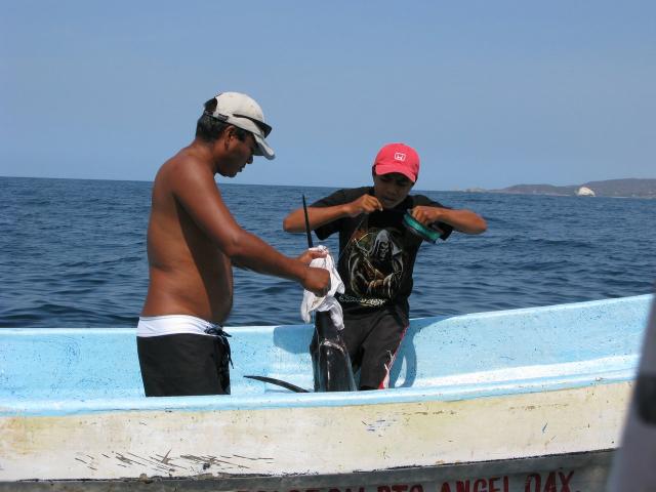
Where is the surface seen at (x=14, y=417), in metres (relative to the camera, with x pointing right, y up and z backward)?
(-1.22, -0.67, -3.06)

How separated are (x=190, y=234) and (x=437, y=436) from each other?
1353 millimetres

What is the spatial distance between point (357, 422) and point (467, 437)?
508 mm

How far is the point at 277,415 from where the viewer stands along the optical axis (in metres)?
3.22

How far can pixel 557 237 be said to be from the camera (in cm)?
2453

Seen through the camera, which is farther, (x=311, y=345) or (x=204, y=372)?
(x=311, y=345)

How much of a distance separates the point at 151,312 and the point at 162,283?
0.13 metres

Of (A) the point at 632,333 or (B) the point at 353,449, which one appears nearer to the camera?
(B) the point at 353,449

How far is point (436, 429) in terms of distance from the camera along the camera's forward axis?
3.36 m

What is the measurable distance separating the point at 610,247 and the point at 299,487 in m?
19.4

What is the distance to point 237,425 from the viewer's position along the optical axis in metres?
3.20

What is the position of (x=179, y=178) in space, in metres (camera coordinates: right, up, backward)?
(-0.59, 0.27, -3.11)

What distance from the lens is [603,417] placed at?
11.6ft

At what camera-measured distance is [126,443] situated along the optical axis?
3135mm

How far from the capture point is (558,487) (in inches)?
144

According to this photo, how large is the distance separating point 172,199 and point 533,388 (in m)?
1.74

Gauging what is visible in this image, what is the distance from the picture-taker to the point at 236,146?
10.8 ft

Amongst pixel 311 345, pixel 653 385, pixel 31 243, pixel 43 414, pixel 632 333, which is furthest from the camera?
pixel 31 243

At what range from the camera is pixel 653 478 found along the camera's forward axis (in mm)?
809

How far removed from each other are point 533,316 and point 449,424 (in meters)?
2.14

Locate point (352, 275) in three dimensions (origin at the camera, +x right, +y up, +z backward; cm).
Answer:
(14, -17, -457)

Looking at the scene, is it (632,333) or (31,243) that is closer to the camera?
(632,333)

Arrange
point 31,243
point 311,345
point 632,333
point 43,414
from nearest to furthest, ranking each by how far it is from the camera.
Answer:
point 43,414 < point 311,345 < point 632,333 < point 31,243
